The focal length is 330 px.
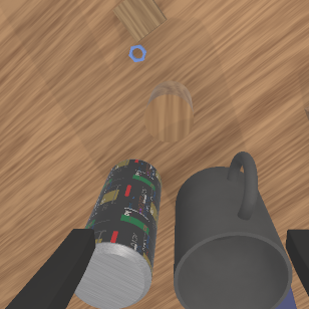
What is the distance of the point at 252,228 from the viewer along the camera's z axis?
23.0cm

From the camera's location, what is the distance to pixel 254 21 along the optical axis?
268 mm

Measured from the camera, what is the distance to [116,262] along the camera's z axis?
0.205 m

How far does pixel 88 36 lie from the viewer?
0.934 feet

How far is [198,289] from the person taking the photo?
0.919 feet

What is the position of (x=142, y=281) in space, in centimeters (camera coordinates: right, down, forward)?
(-0.7, 7.9, 21.0)

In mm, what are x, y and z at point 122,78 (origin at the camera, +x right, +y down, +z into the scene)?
(-28, -66, 296)

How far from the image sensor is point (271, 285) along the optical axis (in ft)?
0.862

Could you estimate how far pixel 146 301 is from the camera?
0.395 m

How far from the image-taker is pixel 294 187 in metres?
0.325

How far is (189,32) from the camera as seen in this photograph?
276 mm
